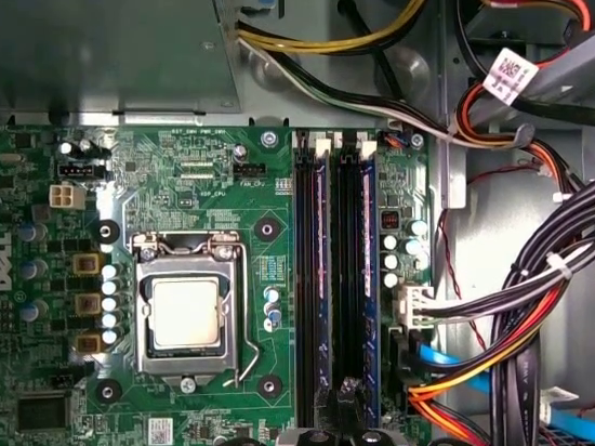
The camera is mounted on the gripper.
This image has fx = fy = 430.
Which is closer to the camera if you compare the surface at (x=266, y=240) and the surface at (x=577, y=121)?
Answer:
The surface at (x=577, y=121).
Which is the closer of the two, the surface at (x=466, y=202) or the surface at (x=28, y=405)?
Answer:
The surface at (x=28, y=405).
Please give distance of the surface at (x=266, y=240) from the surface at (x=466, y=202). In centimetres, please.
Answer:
Roughly 11.1 centimeters.
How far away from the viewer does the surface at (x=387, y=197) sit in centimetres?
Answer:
Roughly 21.0 centimeters.
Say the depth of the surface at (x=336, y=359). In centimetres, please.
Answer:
Roughly 20.0 centimeters.
